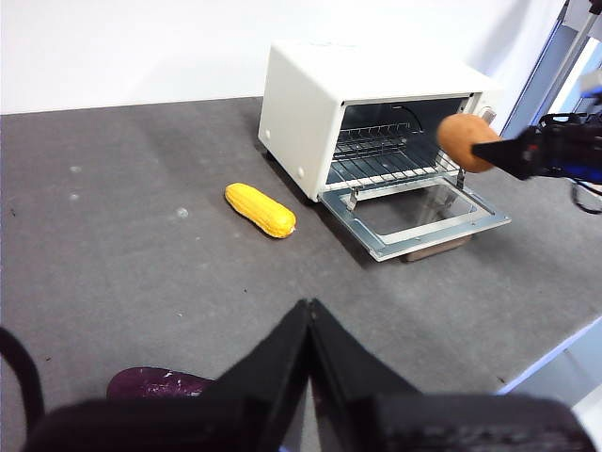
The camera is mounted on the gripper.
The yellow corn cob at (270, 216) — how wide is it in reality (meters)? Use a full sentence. The yellow corn cob at (270, 216) measures 0.040 meters across.
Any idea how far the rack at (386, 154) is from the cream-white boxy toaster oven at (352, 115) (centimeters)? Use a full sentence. The cream-white boxy toaster oven at (352, 115) lies at a distance from the rack at (386, 154) of about 10.4 centimeters.
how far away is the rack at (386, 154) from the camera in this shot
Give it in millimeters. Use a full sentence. The rack at (386, 154) is at a depth of 839 millimeters.
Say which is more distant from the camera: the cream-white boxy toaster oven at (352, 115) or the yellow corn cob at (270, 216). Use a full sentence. Of the two, the cream-white boxy toaster oven at (352, 115) and the yellow corn cob at (270, 216), the farther is the cream-white boxy toaster oven.
